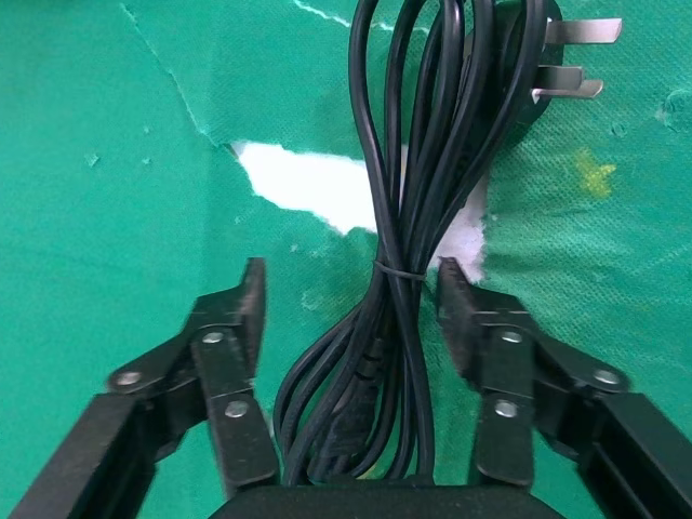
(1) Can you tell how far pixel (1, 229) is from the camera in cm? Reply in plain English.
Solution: Measured from the camera, pixel (1, 229) is 25.6 cm away.
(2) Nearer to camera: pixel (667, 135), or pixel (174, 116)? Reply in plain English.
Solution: From the camera's viewpoint, the closer of pixel (667, 135) and pixel (174, 116) is pixel (667, 135).
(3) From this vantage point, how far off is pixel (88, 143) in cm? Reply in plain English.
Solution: The distance between the lens and pixel (88, 143) is 23.3 cm.
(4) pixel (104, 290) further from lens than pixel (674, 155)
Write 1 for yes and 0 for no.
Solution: 1
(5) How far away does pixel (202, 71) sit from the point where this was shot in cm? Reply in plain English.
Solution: In camera coordinates, pixel (202, 71) has a depth of 21.0 cm.
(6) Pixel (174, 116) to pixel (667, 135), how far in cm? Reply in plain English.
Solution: distance from pixel (174, 116) to pixel (667, 135) is roughly 19.9 cm
